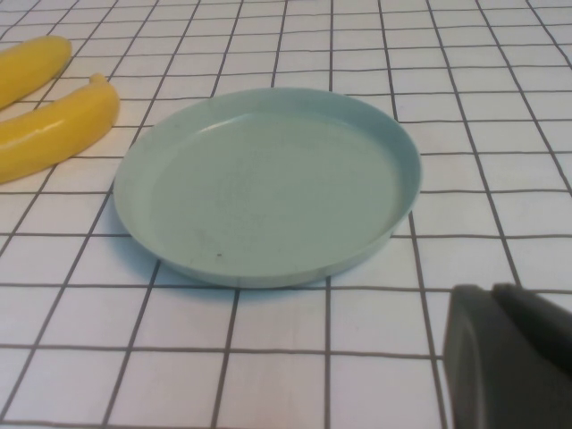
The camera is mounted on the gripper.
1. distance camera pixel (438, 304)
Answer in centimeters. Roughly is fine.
29 centimeters.
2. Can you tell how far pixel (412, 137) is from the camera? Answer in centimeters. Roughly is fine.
41 centimeters.
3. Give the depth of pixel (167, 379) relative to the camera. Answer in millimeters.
269 millimeters.
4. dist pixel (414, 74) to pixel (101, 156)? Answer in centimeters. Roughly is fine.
27 centimeters.
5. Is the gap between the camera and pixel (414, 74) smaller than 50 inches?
Yep.
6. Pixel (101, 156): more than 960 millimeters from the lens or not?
Nope.
